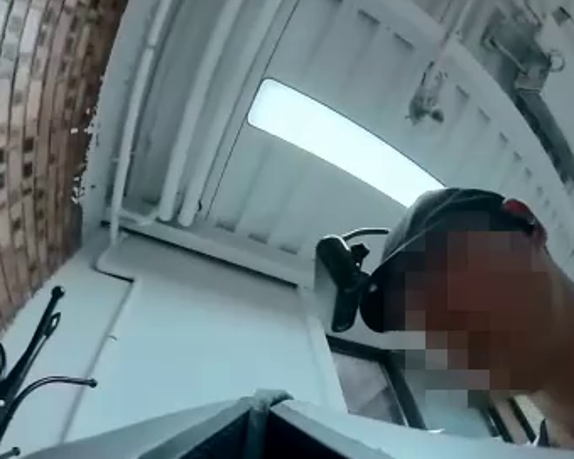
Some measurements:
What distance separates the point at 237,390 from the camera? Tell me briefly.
Approximately 0.83 metres.

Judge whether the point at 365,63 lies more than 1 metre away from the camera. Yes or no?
Yes.

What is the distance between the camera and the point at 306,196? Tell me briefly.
Looks like 1.65 metres.

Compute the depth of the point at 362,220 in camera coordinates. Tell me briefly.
The depth is 1.78 metres.

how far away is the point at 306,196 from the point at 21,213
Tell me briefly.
About 1.45 metres, straight-line.

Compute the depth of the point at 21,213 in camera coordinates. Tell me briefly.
It's about 0.55 metres away.

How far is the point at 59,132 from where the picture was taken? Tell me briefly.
It's about 0.65 metres away.

